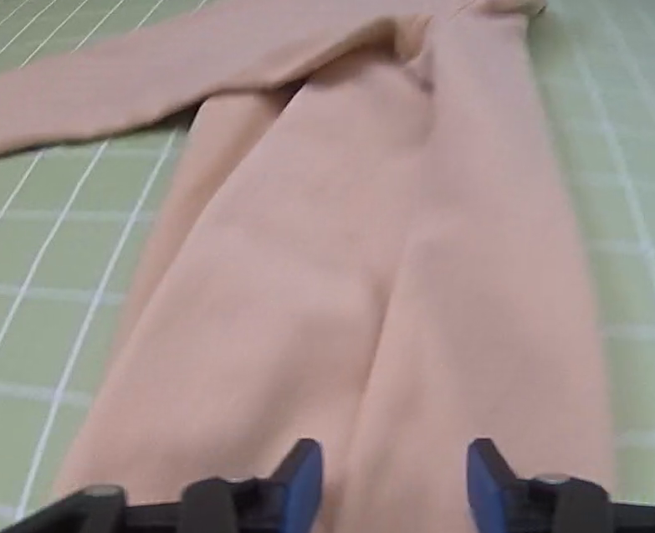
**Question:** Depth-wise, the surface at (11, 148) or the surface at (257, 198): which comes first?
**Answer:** the surface at (257, 198)

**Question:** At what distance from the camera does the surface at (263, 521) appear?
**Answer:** 9.0 centimeters

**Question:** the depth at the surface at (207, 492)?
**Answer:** 9.0 centimeters

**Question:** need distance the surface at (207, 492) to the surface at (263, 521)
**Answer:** 1.0 centimeters

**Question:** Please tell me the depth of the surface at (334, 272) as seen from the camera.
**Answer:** 22.1 centimeters

